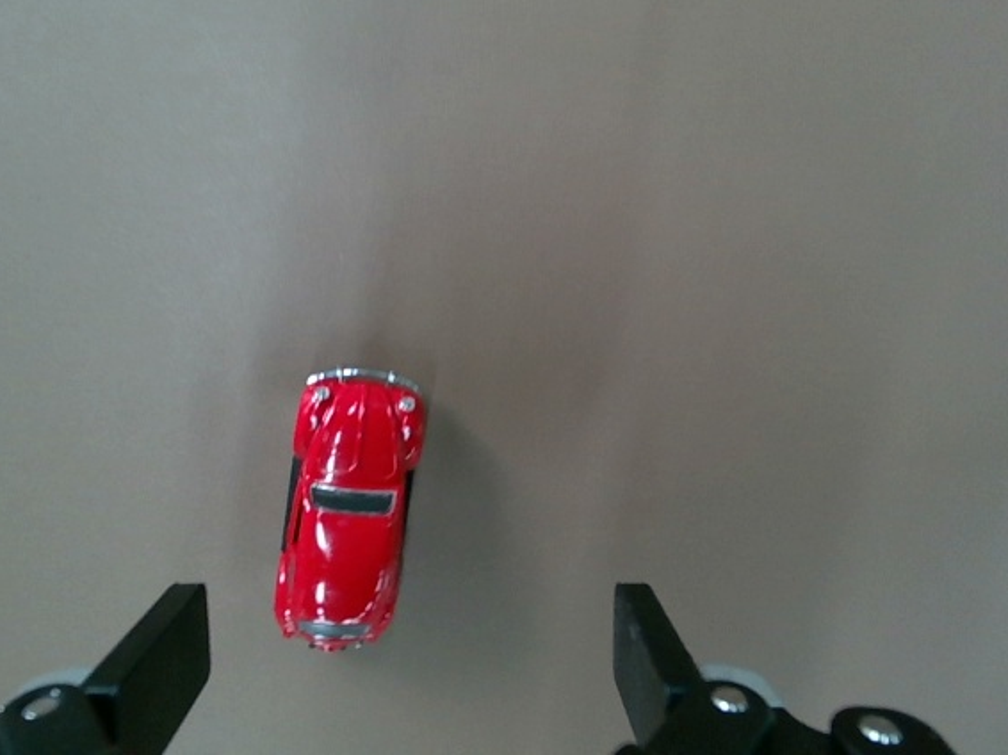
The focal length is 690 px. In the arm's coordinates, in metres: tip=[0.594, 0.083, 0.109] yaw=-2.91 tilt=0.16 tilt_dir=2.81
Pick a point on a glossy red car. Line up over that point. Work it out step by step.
Glossy red car: at (362, 421)
Spot straight below the gripper: (396, 472)
Offset right in the picture ~ -0.011 m
Offset up in the picture ~ 0.019 m
Picture right, in the arm's axes = (cos(yaw), sin(yaw)) = (cos(-2.91), sin(-2.91)) = (-0.973, -0.230)
Picture up, in the arm's axes = (-sin(yaw), cos(yaw)) = (0.230, -0.973)
Move = offset right * picture right + offset up * picture up = -0.011 * (-0.973, -0.230) + 0.019 * (0.230, -0.973) = (0.015, -0.016) m
Goal = tip + move = (0.594, 0.083) + (0.015, -0.016) = (0.609, 0.067) m
Length of the move = sqrt(0.015**2 + (-0.016)**2) = 0.022 m
Already lined up (within 0.02 m)? 0.022 >= 0.02, so no
